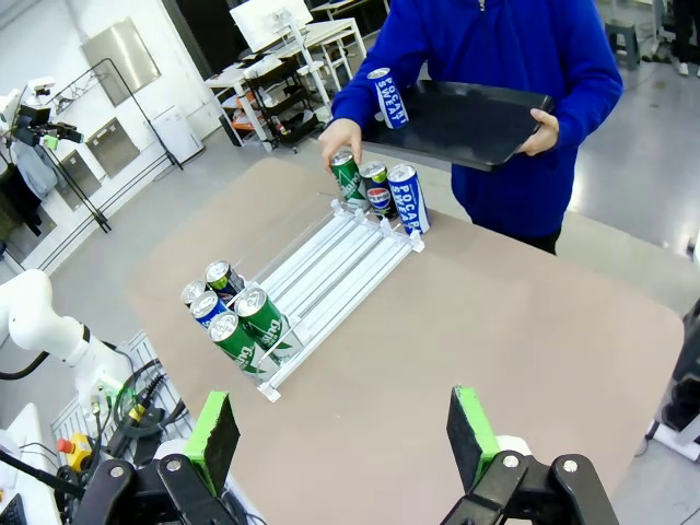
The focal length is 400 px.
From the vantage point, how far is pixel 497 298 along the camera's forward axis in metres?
0.586

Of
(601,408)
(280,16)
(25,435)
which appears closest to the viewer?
(601,408)

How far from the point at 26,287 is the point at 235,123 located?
9.745 ft

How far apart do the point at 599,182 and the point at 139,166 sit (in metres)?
4.281

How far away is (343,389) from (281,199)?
1.875ft

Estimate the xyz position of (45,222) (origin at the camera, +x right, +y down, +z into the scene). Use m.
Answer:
(-3.288, -0.533, 3.358)

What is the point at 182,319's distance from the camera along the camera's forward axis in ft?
2.655

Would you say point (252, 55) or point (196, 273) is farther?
point (252, 55)

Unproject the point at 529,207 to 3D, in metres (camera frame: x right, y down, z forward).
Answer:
(0.430, -0.156, 0.884)

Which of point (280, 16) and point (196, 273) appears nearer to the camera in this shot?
point (196, 273)

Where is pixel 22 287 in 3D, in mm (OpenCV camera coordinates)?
(-752, 34, 687)

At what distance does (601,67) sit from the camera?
22.70 inches

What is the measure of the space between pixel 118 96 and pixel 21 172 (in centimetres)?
131.3

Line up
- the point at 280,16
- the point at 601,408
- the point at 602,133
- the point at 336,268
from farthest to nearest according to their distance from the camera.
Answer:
the point at 280,16 → the point at 602,133 → the point at 336,268 → the point at 601,408

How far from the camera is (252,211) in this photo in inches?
39.43

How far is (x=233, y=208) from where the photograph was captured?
1055 millimetres

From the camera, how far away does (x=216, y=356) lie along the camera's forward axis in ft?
2.316

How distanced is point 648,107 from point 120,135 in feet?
15.938

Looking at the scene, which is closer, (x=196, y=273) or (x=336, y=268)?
(x=336, y=268)

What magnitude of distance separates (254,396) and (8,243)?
4.364 m

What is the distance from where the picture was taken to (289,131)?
3121 millimetres

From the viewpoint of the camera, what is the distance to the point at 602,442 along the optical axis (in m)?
0.390

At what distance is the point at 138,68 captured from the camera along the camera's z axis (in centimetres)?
339.9
